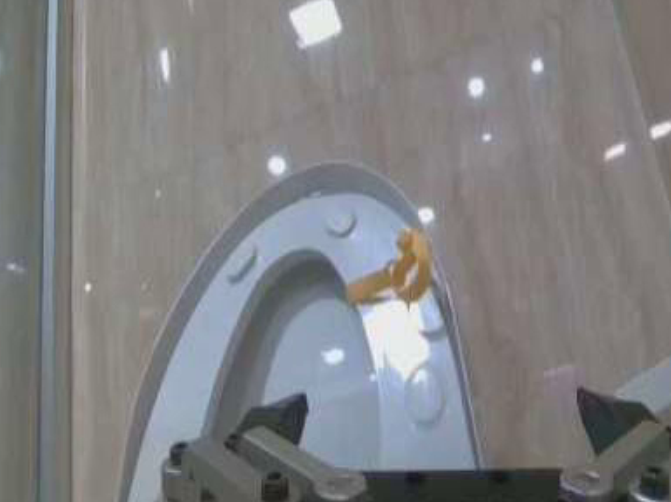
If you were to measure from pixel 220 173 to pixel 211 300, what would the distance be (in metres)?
0.40

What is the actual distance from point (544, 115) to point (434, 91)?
19.3 centimetres

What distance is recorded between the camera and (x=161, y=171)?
3.702ft

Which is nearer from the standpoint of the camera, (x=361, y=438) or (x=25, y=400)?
(x=361, y=438)

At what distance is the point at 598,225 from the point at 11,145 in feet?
3.68

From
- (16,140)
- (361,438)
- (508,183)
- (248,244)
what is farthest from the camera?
(16,140)

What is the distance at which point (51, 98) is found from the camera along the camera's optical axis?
1216mm

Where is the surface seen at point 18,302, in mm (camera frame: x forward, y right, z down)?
(1129, -567, 70)

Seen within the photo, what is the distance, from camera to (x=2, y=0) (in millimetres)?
1338

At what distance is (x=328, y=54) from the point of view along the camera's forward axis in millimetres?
1054

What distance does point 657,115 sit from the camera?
701mm

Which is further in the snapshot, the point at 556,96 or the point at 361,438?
the point at 556,96

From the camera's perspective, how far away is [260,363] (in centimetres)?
68.1

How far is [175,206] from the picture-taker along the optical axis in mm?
1099

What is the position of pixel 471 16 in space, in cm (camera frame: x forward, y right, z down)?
(96.1, 23.8, -30.6)

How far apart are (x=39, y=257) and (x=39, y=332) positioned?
0.366 ft

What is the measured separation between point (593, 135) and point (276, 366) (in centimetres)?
52.6

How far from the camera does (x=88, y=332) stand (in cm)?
109.7

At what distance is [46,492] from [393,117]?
0.73 metres

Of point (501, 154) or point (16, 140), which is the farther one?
point (16, 140)

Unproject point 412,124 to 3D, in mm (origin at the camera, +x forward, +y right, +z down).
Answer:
(956, 133, -161)

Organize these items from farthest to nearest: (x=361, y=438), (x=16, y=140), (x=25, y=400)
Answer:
(x=16, y=140), (x=25, y=400), (x=361, y=438)

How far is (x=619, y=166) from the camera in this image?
774 millimetres
